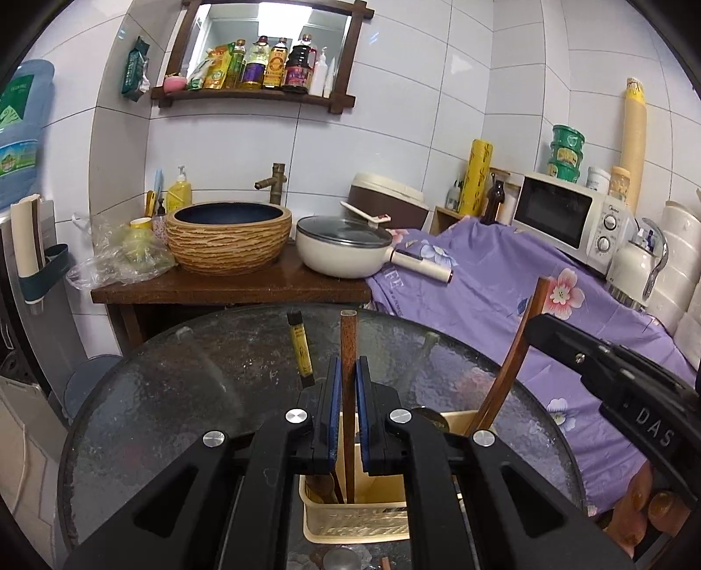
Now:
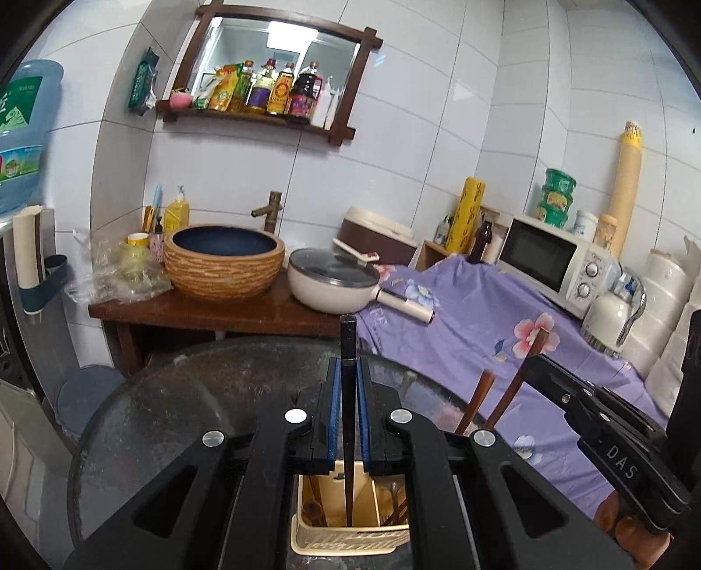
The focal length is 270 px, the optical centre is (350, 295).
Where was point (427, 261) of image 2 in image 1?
[440, 227]
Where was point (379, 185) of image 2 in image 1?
[385, 152]
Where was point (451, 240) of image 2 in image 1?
[463, 203]
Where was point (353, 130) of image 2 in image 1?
[353, 97]
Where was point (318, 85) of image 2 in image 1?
[313, 56]
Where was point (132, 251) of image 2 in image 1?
[134, 233]
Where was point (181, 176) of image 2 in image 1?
[180, 157]
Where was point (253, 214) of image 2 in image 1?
[257, 186]
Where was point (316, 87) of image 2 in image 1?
[310, 57]
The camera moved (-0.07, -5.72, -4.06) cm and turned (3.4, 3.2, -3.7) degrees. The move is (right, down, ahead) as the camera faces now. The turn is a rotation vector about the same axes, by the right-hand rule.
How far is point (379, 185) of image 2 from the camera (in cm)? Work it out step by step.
In image 1: (385, 152)
Lens distortion: too large to triangulate
Depth by eye ≈ 107.7 cm
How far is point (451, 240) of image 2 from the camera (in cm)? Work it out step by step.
In image 1: (463, 203)
Lens distortion: too large to triangulate
Depth by eye ≈ 114.0 cm
